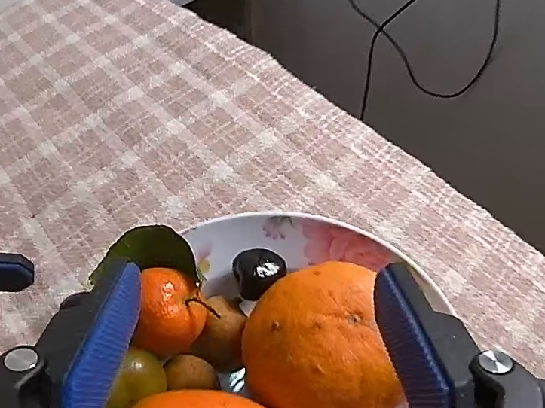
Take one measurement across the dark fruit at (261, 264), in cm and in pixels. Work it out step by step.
True span ≈ 2.3 cm
Edge pixels: (238, 285), (275, 253)
Apparent span = sqrt((275 - 238)^2 + (285 - 253)^2) = 49 px
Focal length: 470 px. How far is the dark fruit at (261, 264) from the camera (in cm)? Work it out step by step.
Distance = focal length * true span / apparent span = 470 * 2.3 / 49 = 22.1 cm
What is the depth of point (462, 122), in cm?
57.4
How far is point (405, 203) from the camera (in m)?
0.273
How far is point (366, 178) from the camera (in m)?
0.285
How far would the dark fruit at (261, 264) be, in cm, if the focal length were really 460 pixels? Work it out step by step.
Distance = focal length * true span / apparent span = 460 * 2.3 / 49 = 21.6 cm
